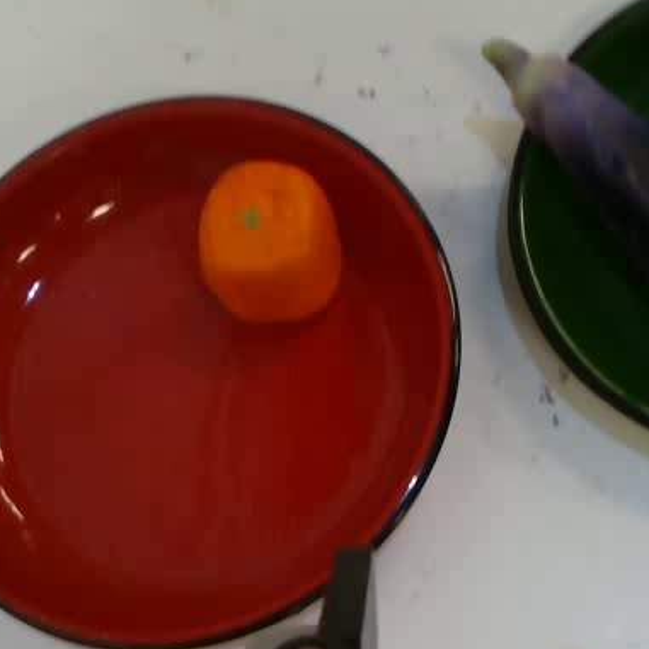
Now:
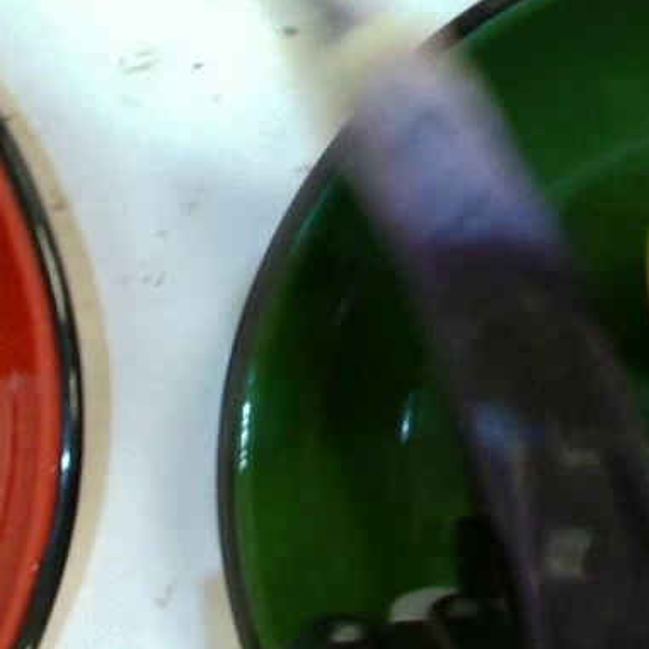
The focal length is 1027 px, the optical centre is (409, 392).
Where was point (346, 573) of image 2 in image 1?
[591, 324]
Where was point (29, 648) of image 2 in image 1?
[455, 382]
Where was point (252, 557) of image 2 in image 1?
[550, 306]
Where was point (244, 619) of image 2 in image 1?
[555, 334]
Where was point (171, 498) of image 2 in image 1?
[486, 331]
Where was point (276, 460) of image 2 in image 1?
[544, 267]
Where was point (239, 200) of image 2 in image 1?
[476, 188]
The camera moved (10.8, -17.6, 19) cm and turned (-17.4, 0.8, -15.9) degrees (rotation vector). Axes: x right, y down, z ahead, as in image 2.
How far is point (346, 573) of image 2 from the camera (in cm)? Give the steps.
In image 1: (591, 324)
Lens distortion: small
Corrected for the turn = (591, 324) rotated by (17.4, -0.8, 15.9) degrees = (644, 55)
Parallax in y = 55 - 573 = -518 px
Pixels from centre = 55 - 392 = -337 px
Depth = (focal length * move down - pixels from centre * move ahead) / parallax = (1027 * (-17.6) - (-337) * 19) / (-518) = (-18075.2 - (-6403)) / (-518) = -11672.2 / (-518) = 22.5 cm
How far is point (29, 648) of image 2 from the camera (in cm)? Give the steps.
In image 1: (455, 382)
Lens distortion: small
Corrected for the turn = (455, 382) rotated by (17.4, -0.8, 15.9) degrees = (488, 75)
Parallax in y = 75 - 648 = -573 px
Pixels from centre = 75 - 392 = -317 px
Depth = (focal length * move down - pixels from centre * move ahead) / parallax = (1027 * (-17.6) - (-317) * 19) / (-573) = (-18075.2 - (-6023)) / (-573) = -12052.2 / (-573) = 21.0 cm
